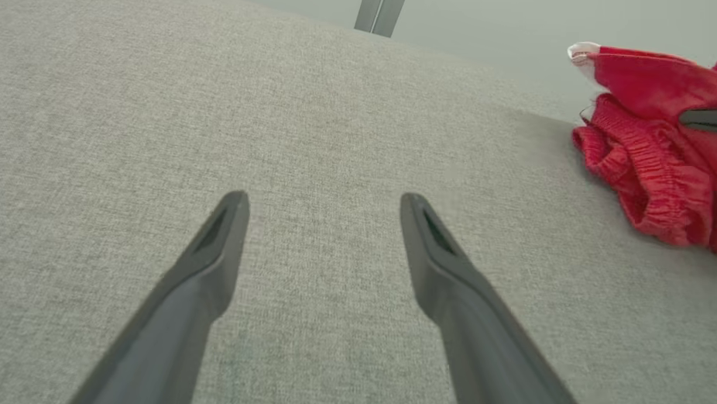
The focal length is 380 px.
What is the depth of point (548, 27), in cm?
68.8
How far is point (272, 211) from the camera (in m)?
0.189
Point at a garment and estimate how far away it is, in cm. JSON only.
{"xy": [653, 174], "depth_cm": 23.2}
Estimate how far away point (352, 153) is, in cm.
23.3
